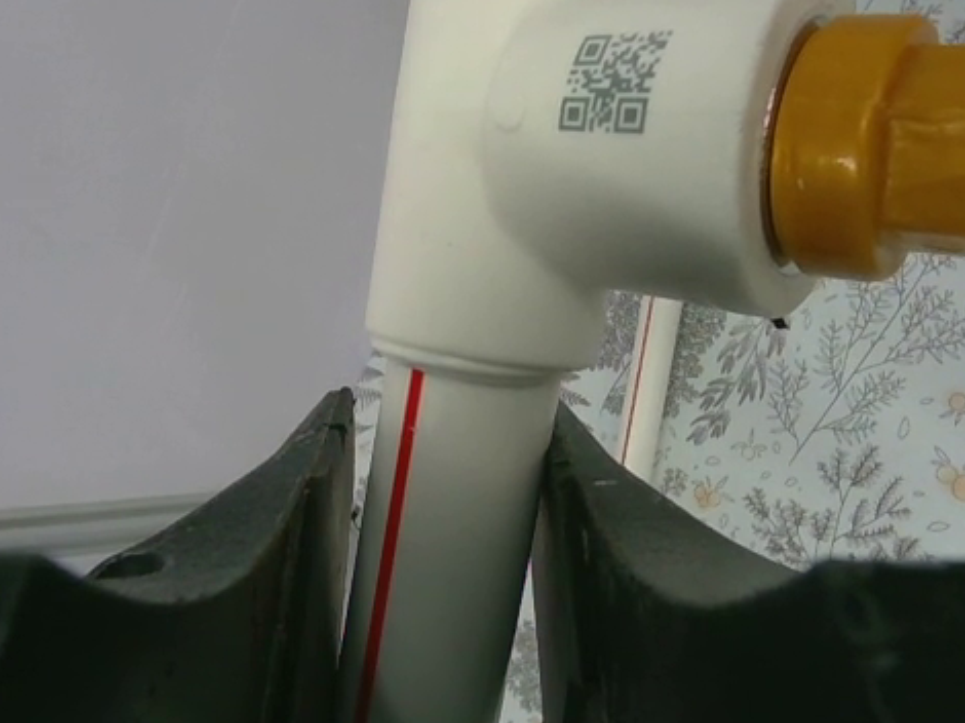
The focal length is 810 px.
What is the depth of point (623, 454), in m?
0.537
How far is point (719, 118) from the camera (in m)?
0.082
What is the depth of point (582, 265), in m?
0.102
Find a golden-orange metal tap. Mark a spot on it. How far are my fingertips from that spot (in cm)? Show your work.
Where the fingertips would meet: pixel (446, 415), depth ~ 14.9 cm
Golden-orange metal tap: pixel (912, 142), depth ~ 7.6 cm
Forward = object depth - fingertip depth = 7.6 - 14.9 = -7.3 cm
Right of the fingertips ~ 4.5 cm
Down from the fingertips ~ -3.5 cm
Straight-line distance = sqrt(forward**2 + right**2 + down**2) = sqrt((-7.3)**2 + 4.5**2 + (-3.5)**2) = 9.3 cm
